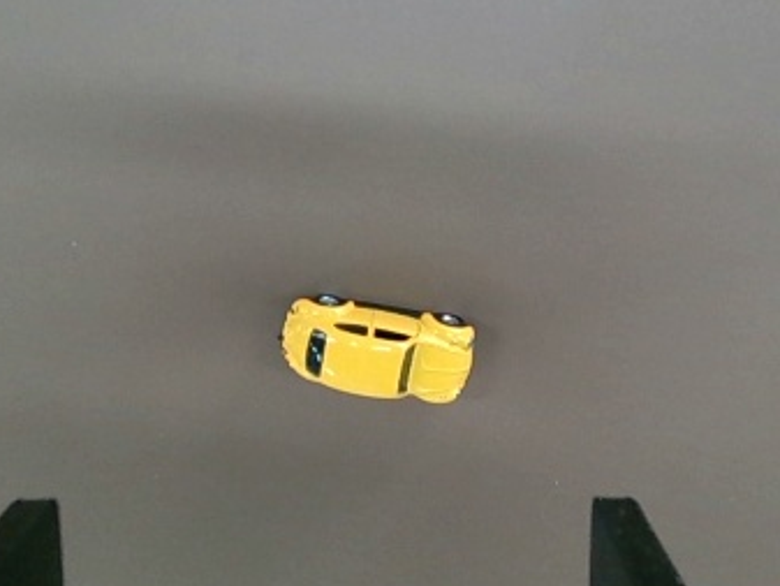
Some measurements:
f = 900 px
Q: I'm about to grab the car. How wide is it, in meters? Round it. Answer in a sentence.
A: The car measures 0.05 metres across.
